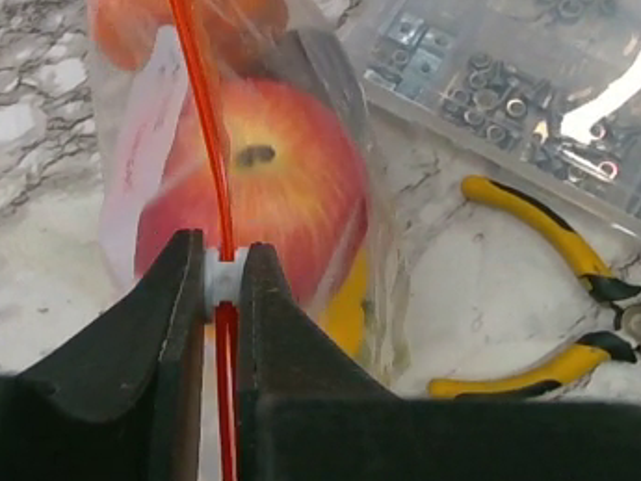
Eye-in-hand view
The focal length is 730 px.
- Need depth of the spot at pixel x=95, y=145 from the camera. [m] Roughly is fine. Format: JSON
- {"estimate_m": 0.41}
- Work out how far the spot at pixel x=589, y=166 is from the camera's viewpoint. [m] Roughly is fine. Format: JSON
- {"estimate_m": 0.38}
- Depth reading at the spot at pixel x=580, y=181? [m] Roughly is fine. Format: JSON
- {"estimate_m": 0.38}
